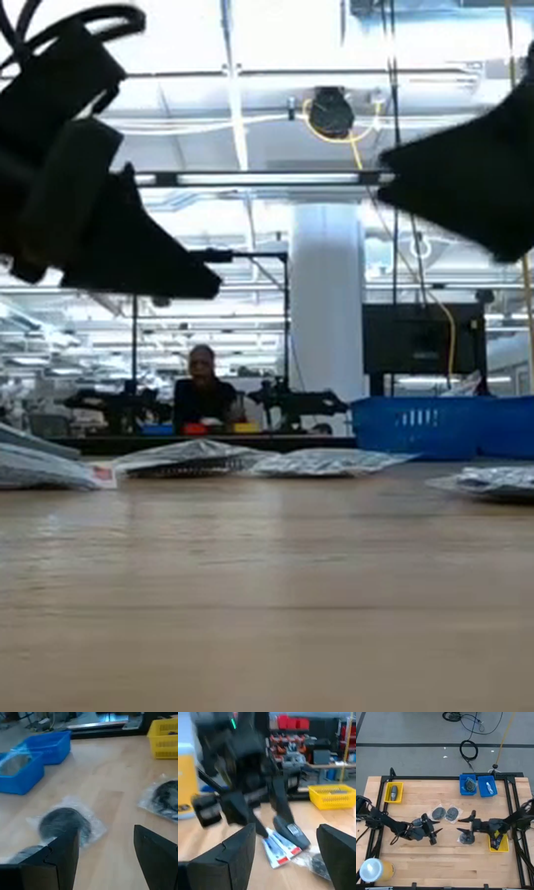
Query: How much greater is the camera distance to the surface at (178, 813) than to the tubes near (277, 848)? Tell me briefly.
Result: 126 millimetres, approximately.
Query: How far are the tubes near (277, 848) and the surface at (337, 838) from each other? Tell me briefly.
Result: Somewhere around 262 millimetres.
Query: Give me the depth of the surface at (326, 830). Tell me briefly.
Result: Somewhere near 92 millimetres.
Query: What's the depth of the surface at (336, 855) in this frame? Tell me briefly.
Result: Somewhere near 80 millimetres.
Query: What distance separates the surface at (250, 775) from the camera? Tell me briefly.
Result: Somewhere near 250 millimetres.
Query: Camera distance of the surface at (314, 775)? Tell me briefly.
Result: About 2603 millimetres from the camera.
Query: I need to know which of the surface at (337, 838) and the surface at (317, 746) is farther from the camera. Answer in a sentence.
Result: The surface at (317, 746) sits farther back.
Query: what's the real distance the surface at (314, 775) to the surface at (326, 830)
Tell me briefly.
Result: Looks like 2651 millimetres.
